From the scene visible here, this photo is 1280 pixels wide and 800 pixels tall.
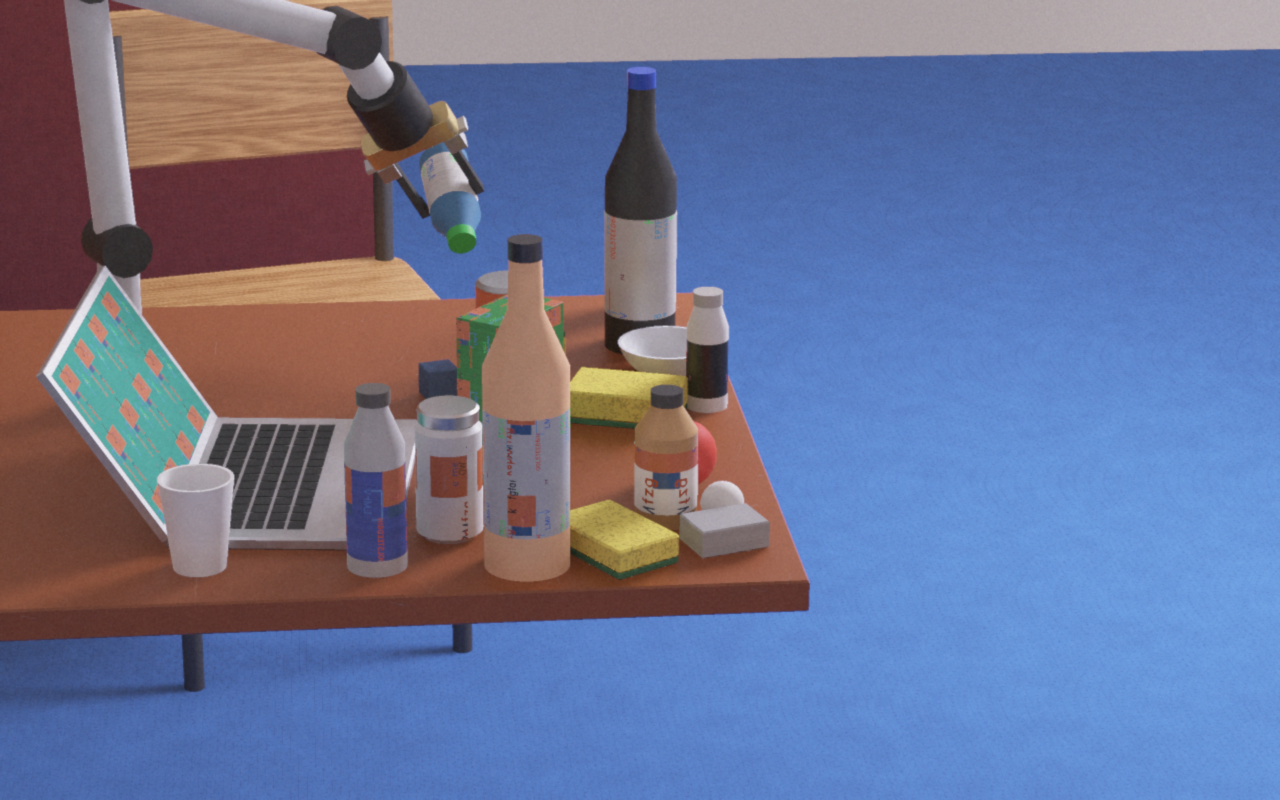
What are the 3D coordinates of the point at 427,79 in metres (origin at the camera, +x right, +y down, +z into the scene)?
(-0.515, -0.776, 7.220)

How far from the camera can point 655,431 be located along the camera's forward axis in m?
2.688

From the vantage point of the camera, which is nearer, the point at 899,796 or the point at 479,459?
the point at 479,459

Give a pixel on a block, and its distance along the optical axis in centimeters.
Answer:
(724,530), 265.3 centimeters

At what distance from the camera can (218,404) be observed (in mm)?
3015

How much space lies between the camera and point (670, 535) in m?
2.633

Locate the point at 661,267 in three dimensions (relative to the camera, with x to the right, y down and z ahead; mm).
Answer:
(23, -139, 3134)

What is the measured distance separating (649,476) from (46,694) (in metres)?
1.598

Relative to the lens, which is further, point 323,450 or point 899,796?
point 899,796

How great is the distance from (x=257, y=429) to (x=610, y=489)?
367 millimetres

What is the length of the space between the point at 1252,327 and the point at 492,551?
317.9 cm

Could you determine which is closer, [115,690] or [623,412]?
[623,412]

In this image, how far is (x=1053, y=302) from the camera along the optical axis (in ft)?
18.521

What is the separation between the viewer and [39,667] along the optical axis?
4116 millimetres

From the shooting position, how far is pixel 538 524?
258.8 cm

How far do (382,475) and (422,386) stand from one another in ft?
1.520

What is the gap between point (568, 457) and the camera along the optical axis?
2595 millimetres

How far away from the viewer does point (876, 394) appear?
5165 mm

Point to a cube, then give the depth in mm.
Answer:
(437, 378), 3016 mm
